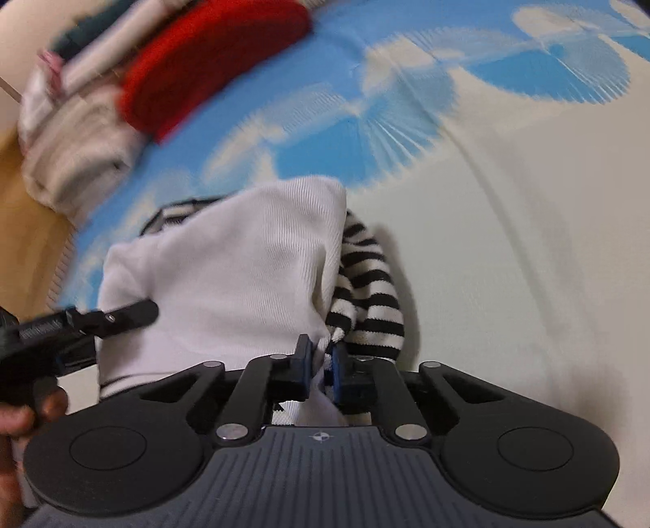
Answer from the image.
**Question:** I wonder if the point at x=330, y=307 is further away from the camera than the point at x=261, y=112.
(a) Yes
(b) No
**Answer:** (b) No

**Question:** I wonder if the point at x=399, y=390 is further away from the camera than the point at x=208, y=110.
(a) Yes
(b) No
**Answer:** (b) No

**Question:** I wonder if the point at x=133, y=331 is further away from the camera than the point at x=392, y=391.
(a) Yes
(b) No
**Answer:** (a) Yes

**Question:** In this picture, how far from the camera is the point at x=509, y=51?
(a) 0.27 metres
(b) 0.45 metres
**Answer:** (a) 0.27 metres

